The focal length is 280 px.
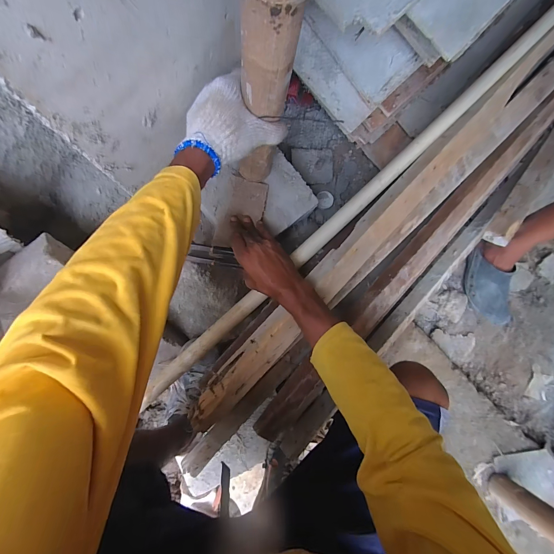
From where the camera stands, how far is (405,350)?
2.393ft

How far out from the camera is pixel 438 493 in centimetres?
26.7

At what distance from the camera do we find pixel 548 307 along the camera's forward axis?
2.807 ft

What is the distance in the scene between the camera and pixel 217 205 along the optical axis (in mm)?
563

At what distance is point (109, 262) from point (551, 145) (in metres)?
1.033

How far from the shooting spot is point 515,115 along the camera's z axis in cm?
66.6

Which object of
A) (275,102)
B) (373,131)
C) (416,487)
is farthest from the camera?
(373,131)

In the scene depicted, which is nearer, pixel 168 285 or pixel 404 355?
pixel 168 285

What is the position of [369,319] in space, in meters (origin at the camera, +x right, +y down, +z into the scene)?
(0.197, 0.091, 0.596)

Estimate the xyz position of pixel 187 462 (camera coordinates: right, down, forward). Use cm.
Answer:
(-19.0, 39.2, 59.2)

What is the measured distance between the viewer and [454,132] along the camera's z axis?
1.888ft

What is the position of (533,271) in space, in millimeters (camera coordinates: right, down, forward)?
(808, -16, 880)

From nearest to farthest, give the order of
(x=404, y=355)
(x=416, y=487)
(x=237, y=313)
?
(x=416, y=487) → (x=237, y=313) → (x=404, y=355)

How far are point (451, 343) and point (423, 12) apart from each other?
739mm

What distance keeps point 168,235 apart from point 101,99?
0.488 ft

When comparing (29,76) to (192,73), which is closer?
(29,76)

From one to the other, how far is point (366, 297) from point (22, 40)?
0.590m

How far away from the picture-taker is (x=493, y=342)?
2.668 feet

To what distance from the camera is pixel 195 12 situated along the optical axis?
29.0 cm

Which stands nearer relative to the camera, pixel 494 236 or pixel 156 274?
pixel 156 274

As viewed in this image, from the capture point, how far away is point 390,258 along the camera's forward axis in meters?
0.627

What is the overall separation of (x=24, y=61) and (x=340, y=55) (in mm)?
504

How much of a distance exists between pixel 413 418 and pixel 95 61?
0.475 metres
